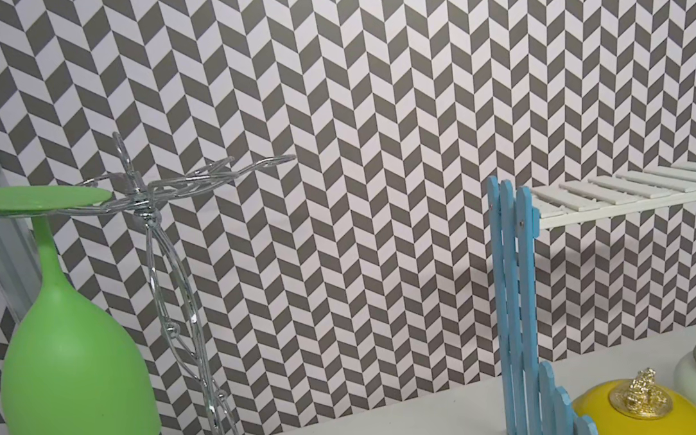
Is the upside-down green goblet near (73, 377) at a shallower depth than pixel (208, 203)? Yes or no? Yes.
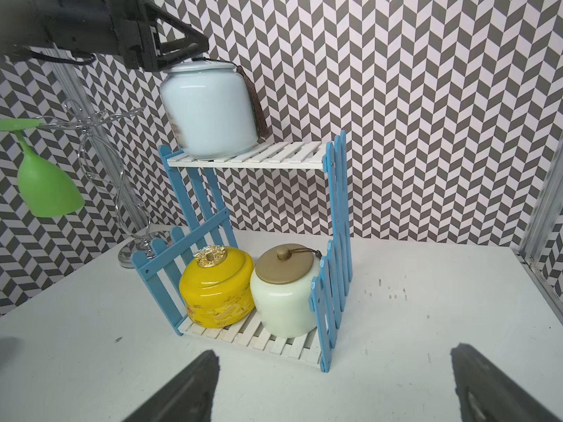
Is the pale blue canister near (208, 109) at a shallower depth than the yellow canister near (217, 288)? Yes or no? Yes.
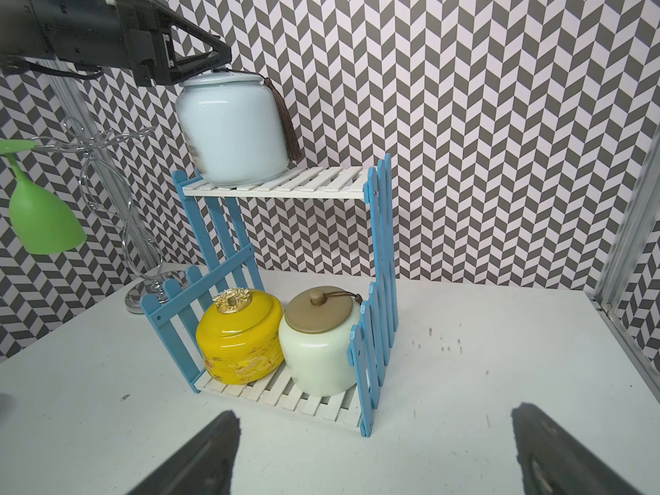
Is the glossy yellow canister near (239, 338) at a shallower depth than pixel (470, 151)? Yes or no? Yes.
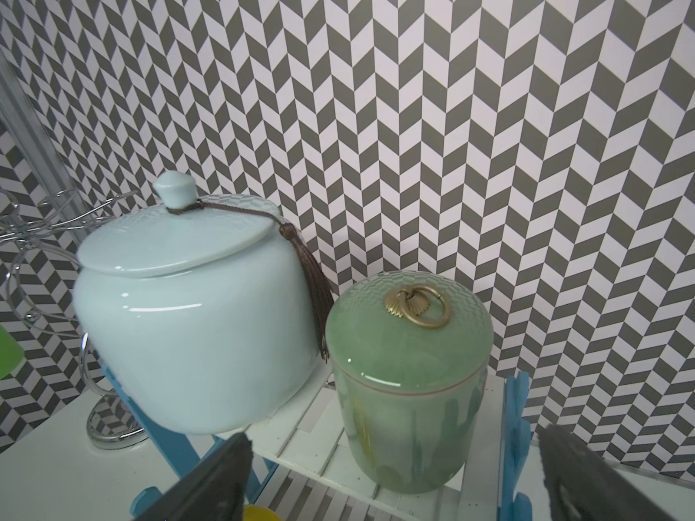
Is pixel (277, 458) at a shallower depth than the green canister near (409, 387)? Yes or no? No.
